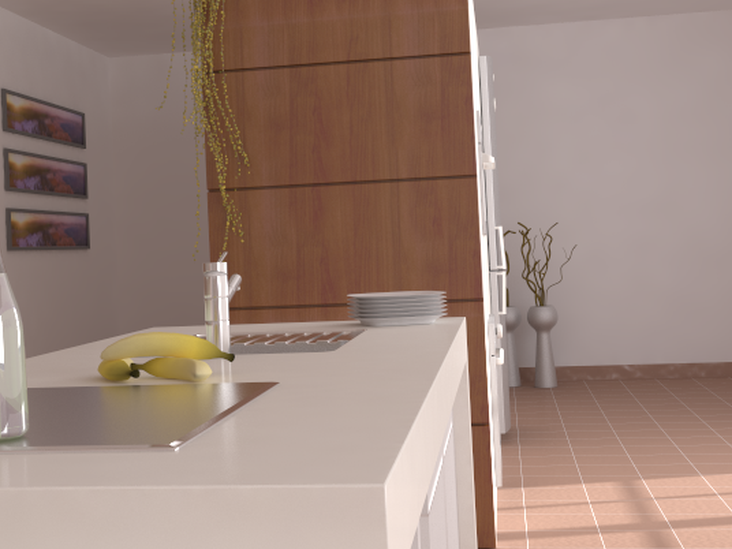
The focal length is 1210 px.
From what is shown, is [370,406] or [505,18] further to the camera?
[505,18]

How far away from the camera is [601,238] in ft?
28.1

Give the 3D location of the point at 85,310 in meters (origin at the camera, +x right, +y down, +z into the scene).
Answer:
(-1.92, 0.25, 8.20)

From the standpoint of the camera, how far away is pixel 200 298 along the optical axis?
8883 millimetres

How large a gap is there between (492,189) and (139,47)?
3.63 m

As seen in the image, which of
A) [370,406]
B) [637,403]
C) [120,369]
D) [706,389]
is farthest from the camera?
[706,389]

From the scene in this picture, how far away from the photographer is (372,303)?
9.33 ft

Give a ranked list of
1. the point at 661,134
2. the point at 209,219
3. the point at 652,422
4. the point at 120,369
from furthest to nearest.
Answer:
the point at 661,134 → the point at 652,422 → the point at 209,219 → the point at 120,369

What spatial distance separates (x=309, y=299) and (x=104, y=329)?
4.89 metres

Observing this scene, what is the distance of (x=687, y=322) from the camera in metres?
8.51

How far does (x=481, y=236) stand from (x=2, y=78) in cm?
384

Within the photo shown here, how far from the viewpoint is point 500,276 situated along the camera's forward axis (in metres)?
6.04

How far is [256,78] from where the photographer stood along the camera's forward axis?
13.2 ft

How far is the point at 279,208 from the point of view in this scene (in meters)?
4.02

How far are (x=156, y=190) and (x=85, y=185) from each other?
75 centimetres

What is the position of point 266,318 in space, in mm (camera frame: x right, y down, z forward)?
(-331, 147, 4035)

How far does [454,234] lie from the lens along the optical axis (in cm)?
396

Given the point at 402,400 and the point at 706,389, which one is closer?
the point at 402,400

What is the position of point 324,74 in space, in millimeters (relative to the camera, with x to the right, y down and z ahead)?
(-138, -664, 3994)

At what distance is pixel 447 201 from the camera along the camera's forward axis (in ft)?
13.0

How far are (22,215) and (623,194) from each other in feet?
13.4

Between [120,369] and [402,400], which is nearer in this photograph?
[402,400]

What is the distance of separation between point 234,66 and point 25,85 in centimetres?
365
